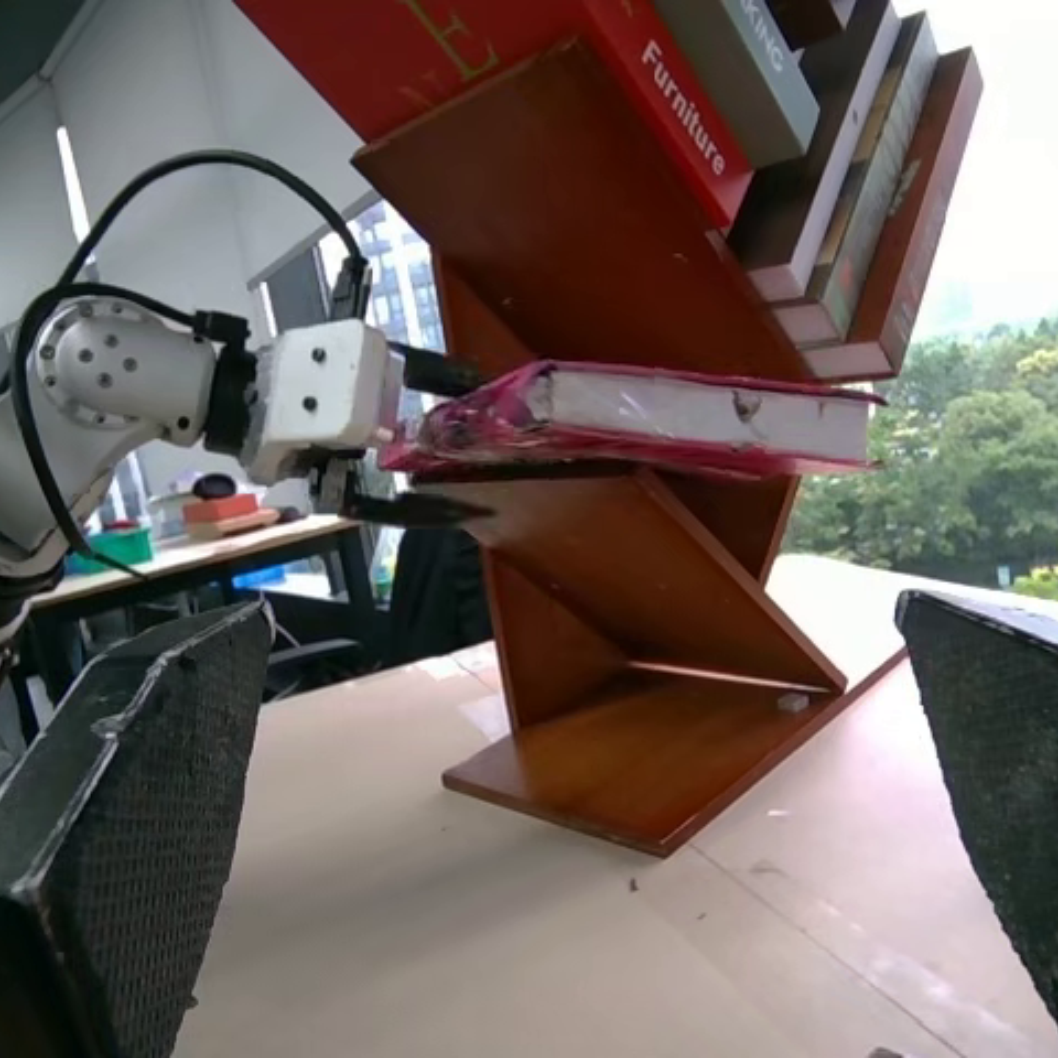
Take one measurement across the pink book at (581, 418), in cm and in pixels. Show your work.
True size ≈ 17.0 cm
Edge pixels: (424, 416), (870, 422)
Apparent size = √((870 − 424)² + (422 − 416)²) = 446 px
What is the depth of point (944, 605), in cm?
9.2
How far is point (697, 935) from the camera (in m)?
0.327
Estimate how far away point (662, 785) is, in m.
0.431
